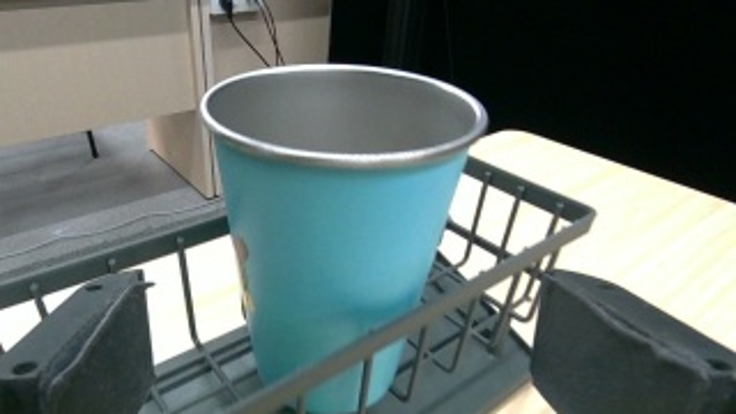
Planning a pinch grasp on the blue cup: how wide is it?
A: 7 cm
B: 4 cm

A

what is distance of the blue cup to the camera
A: 21 cm
B: 41 cm
C: 58 cm
D: 29 cm

A

